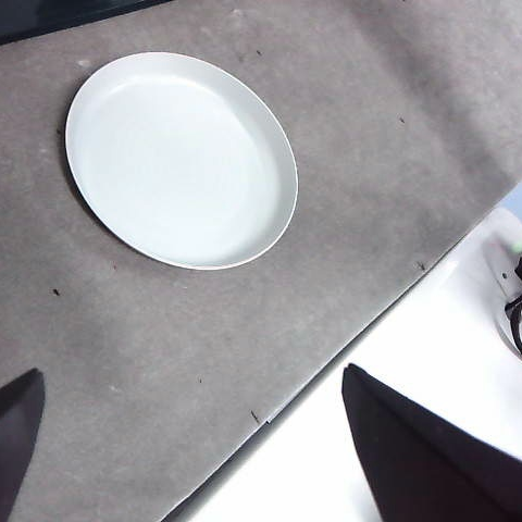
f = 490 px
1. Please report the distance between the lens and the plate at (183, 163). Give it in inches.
15.4 inches.
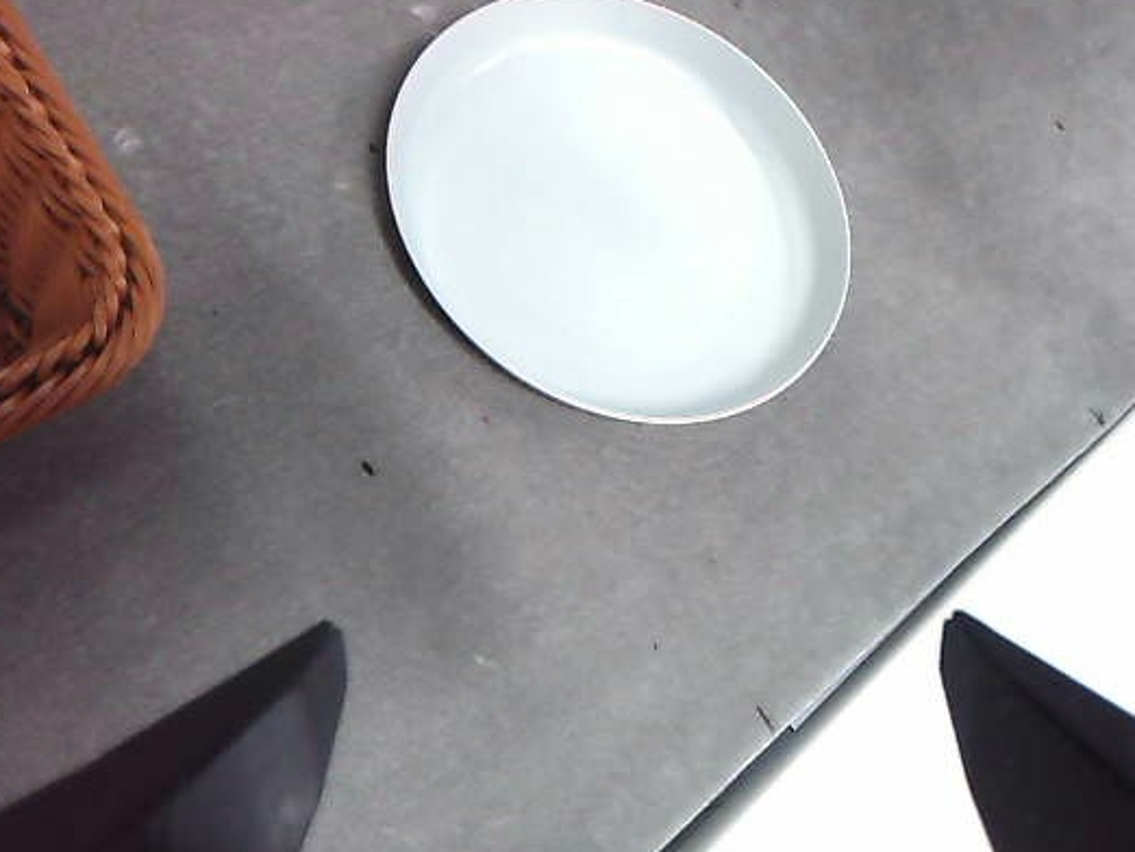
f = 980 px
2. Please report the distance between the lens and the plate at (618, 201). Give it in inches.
15.5 inches.
